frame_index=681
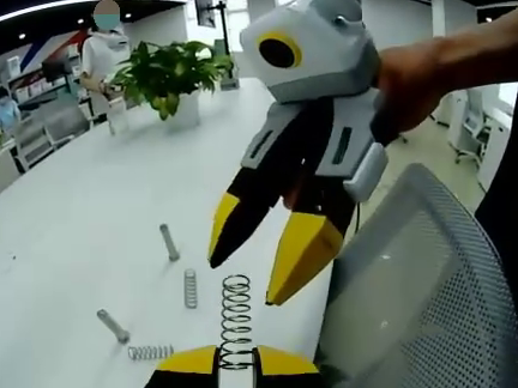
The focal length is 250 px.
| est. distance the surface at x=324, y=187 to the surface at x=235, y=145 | 56.0 cm |
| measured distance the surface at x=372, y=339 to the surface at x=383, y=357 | 2.9 cm |
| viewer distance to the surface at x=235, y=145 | 66.5 cm |
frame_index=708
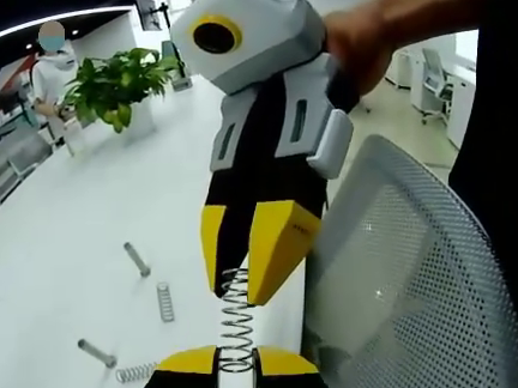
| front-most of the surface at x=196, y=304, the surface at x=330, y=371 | the surface at x=330, y=371 |
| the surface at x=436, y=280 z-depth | 14.2 cm |
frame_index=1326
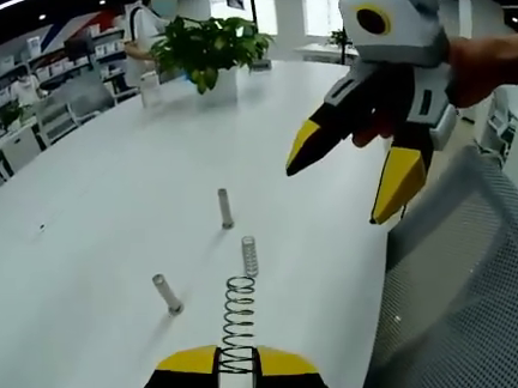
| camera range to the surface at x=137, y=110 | 93.0 cm |
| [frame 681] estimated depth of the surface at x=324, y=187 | 12.7 cm |
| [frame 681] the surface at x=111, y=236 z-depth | 38.4 cm |
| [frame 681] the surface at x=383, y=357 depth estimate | 17.9 cm |
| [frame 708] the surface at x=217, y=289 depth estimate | 11.6 cm |
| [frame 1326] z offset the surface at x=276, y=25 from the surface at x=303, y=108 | 380.4 cm |
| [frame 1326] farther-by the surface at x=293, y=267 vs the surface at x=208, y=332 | 6.1 cm |
